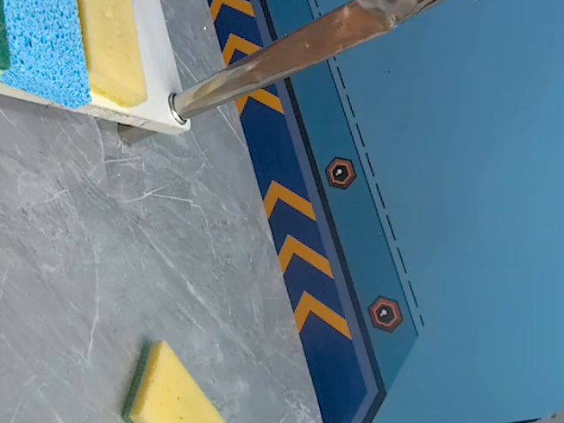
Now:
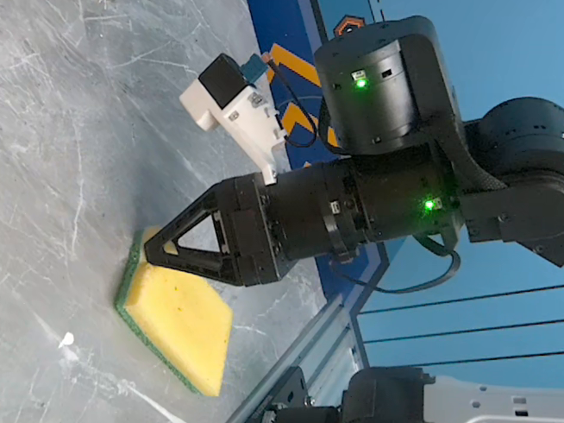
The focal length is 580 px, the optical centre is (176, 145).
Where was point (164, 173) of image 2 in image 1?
[169, 295]
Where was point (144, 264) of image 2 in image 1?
[149, 376]
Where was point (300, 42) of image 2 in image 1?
[296, 180]
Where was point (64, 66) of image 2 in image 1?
[87, 201]
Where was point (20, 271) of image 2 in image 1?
[44, 373]
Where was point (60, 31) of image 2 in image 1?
[86, 171]
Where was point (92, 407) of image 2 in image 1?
out of view
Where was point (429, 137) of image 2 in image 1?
moved
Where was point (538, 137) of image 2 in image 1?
moved
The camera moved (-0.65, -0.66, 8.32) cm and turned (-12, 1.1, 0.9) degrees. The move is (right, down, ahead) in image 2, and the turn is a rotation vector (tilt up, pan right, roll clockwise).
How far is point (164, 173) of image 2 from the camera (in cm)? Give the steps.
Match in image 1: (169, 295)
Lens distortion: small, but non-square pixels can throw off triangulation
Depth ≈ 49.7 cm
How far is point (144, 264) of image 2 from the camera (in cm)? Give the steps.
Match in image 1: (149, 376)
Lens distortion: small, but non-square pixels can throw off triangulation
Depth ≈ 41.8 cm
